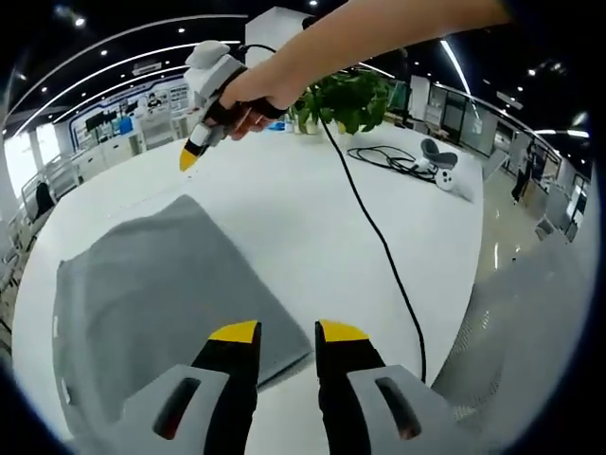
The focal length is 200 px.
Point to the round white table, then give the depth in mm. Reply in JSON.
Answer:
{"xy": [312, 209], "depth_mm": 345}

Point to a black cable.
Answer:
[394, 268]

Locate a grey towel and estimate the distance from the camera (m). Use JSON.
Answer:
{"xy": [161, 284], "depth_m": 0.208}

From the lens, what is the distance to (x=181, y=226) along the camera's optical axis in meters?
0.298

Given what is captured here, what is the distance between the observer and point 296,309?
0.657 feet

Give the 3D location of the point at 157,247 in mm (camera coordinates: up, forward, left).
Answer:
(-25, 256, 215)

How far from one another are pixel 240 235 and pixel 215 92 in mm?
207

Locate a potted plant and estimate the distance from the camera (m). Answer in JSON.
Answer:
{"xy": [350, 100], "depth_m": 0.539}

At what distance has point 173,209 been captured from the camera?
0.336m

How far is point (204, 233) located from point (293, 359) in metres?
0.220

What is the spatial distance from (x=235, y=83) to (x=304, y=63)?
8.8cm

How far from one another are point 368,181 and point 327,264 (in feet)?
0.939

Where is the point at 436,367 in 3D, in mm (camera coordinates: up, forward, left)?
(-142, 135, -146)

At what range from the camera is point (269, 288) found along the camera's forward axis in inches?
8.64

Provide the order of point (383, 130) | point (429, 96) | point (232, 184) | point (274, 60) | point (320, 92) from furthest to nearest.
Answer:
1. point (429, 96)
2. point (383, 130)
3. point (320, 92)
4. point (232, 184)
5. point (274, 60)

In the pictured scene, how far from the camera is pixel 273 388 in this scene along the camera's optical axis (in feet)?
0.442

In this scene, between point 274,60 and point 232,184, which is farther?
point 232,184

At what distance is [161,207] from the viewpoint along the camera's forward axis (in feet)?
1.134

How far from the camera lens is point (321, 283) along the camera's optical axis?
227 mm

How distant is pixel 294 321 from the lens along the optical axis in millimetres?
188

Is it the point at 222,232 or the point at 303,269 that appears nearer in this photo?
the point at 303,269
